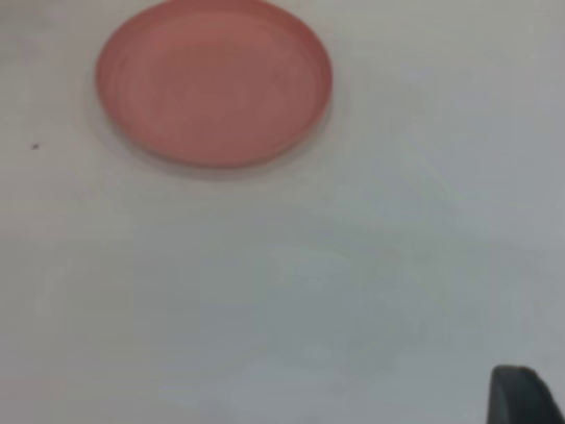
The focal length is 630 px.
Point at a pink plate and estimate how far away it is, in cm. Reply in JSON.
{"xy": [214, 81], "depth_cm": 57.4}
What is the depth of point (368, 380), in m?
0.442
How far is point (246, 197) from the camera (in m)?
0.516
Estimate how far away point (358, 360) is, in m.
0.449
